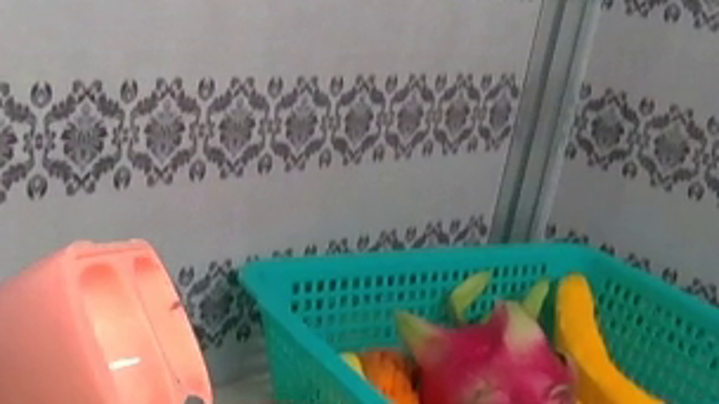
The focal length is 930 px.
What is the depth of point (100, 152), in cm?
57.2
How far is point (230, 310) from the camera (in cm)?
69.1
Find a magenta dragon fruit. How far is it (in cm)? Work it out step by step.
Location: (497, 386)
Edges: (420, 381), (571, 367)
Apparent size = sqrt((571 - 420)^2 + (381 - 367)^2) = 152 px
True size ≈ 9.8 cm
Distance from the camera = focal length * true size / apparent size = 930 * 9.8 / 152 = 60.0 cm
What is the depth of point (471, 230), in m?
0.864
